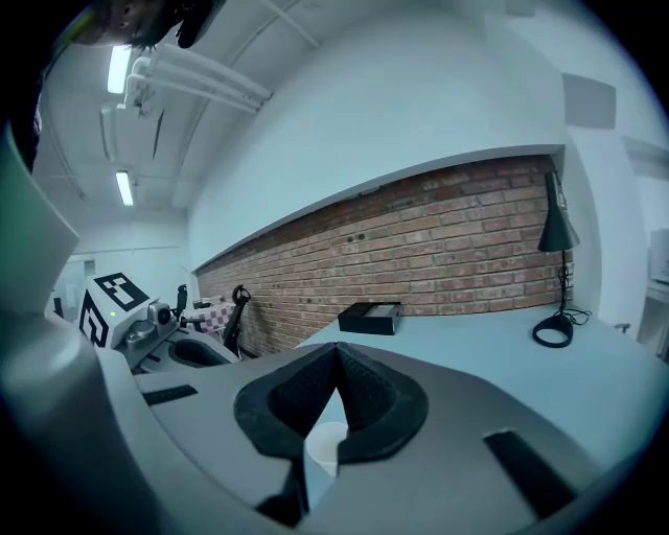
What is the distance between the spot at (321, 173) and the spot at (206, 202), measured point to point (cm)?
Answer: Approximately 236.8 cm.
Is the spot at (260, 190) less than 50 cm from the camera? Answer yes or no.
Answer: no
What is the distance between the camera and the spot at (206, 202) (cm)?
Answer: Looks like 196.4 cm.
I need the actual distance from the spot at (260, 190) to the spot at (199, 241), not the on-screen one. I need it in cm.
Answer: 227.5 cm
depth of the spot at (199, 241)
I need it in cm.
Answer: 230.6 cm or so.
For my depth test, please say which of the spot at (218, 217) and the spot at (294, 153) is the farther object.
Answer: The spot at (218, 217) lies farther out.
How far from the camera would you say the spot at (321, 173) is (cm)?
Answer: Approximately 78.3 cm.
